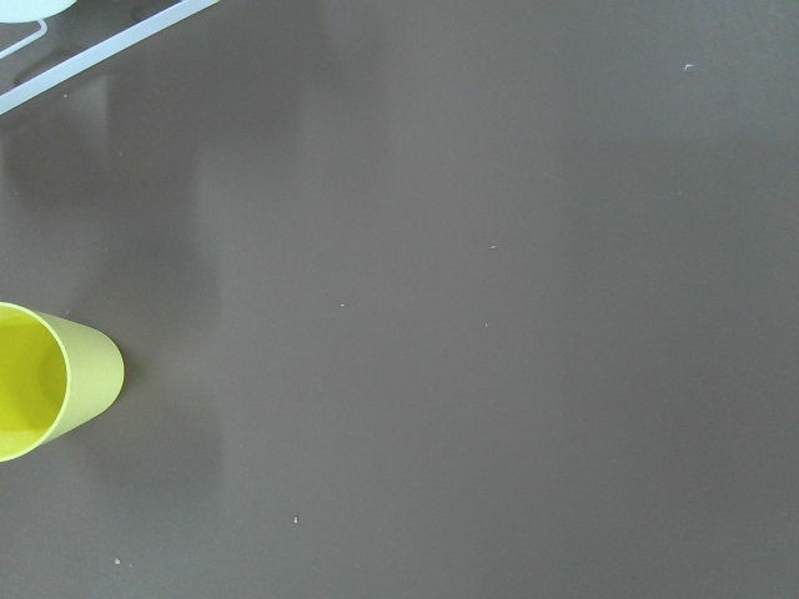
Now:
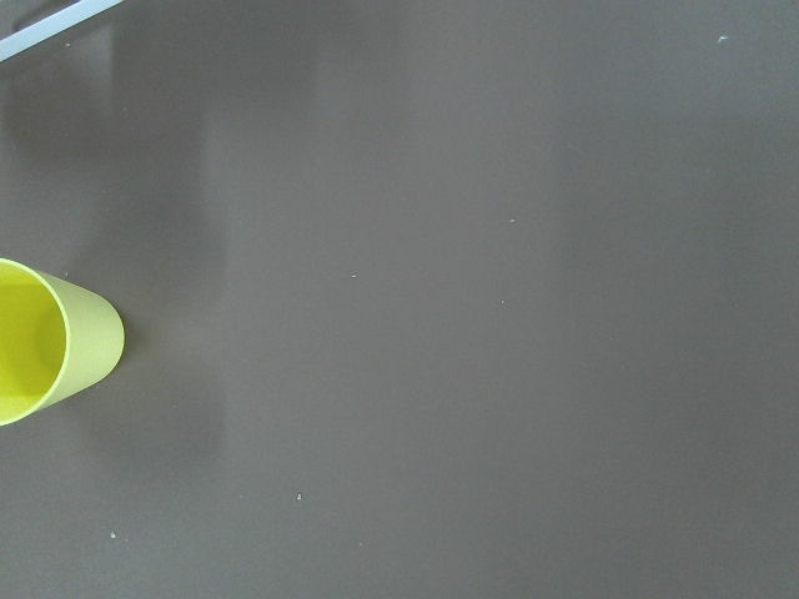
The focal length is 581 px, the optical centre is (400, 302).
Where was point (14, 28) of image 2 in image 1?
[15, 81]
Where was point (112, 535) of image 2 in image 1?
[117, 562]
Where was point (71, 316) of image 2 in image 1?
[71, 353]
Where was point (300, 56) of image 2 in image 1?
[284, 98]
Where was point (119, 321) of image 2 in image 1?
[118, 355]
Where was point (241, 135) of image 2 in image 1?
[231, 174]
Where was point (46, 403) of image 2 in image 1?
[50, 437]
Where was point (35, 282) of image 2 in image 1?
[35, 322]
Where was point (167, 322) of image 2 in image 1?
[165, 355]
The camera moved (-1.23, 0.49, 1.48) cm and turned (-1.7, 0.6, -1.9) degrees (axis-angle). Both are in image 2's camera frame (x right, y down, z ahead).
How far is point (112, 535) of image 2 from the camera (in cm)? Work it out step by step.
Same point in image 1: (117, 562)
Lens distortion: small
Without the rotation = (117, 562) rotated by (1.7, -0.6, 1.9) degrees = (105, 533)
Shift in x = 105 - 112 = -7 px, too small to triangulate
Depth ≈ 33.0 cm
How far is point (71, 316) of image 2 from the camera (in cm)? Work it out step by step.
Same point in image 1: (71, 353)
Lens distortion: small
Without the rotation = (71, 353) rotated by (1.7, -0.6, 1.9) degrees = (62, 325)
Shift in x = 62 - 71 = -9 px, too small to triangulate
Depth ≈ 26.5 cm
